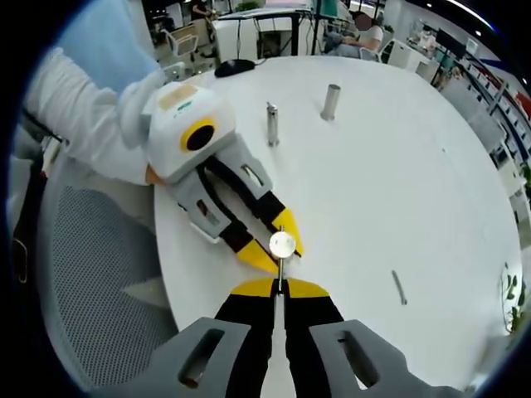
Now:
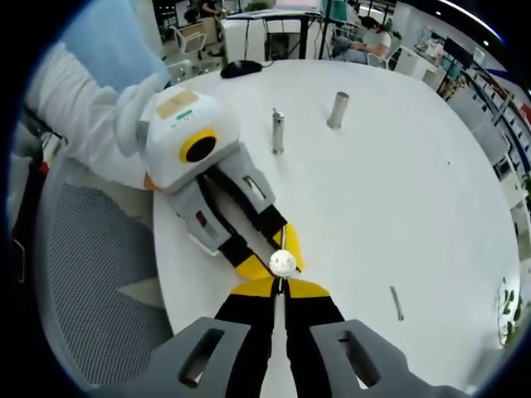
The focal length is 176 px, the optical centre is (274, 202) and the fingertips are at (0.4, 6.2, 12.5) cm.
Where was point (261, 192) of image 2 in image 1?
[259, 180]
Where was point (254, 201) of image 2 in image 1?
[252, 188]
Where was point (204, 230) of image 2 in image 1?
[205, 218]
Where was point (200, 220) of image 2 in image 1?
[201, 209]
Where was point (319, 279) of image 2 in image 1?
[318, 277]
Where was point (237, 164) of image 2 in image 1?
[235, 154]
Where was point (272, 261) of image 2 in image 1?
[272, 242]
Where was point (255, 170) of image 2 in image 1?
[253, 158]
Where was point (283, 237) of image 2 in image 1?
[281, 222]
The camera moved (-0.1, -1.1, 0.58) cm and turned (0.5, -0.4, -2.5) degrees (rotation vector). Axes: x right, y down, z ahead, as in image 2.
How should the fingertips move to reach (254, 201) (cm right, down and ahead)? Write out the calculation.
Match in image 1: (252, 188)
Lens distortion: small
With the camera's turn undone = (252, 188) rotated by (-0.5, 0.4, 2.5) degrees = (254, 189)
Shift in y = 189 - 201 = -12 px
Pixels from centre = 189 - 202 = -13 px
Depth = (focal length · move down - pixels from centre · move ahead) / shift = (176 · (-1.1) - (-13) · 0.58) / (-12) = (-193.6 - (-7.54)) / (-12) = -186.06 / (-12) = 15.5 cm
Right of the camera = (x - centre x) · depth / focal length = (254 - 274) · 15.5 / 176 = -1.8 cm
Down from the camera = (y - centre y) · depth / focal length = (201 - 202) · 15.5 / 176 = -0.1 cm
Offset = (right, down, depth) - fingertips = (-1.8, -0.1, 15.5) - (0.4, 6.2, 12.5) = (-2.2, -6.3, 3.0) cm
Between the fingers? no
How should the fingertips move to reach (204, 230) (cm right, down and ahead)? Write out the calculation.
Match in image 1: (205, 218)
Lens distortion: too large to triangulate
Depth ≈ 13.4 cm
Right of the camera ≈ -5.7 cm
Down from the camera ≈ 2.4 cm
Offset = (right, down, depth) - fingertips = (-5.7, 2.4, 13.4) - (0.4, 6.2, 12.5) = (-6.1, -3.8, 0.9) cm
Between the fingers? no
